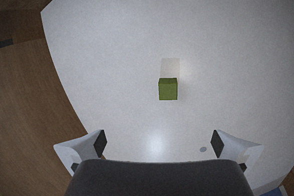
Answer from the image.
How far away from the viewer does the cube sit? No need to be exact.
~221 mm
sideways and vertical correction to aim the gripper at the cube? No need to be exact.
Right by 15 mm, then up by 8 mm
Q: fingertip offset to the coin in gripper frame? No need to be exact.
Right by 118 mm, then down by 172 mm, then forward by 145 mm
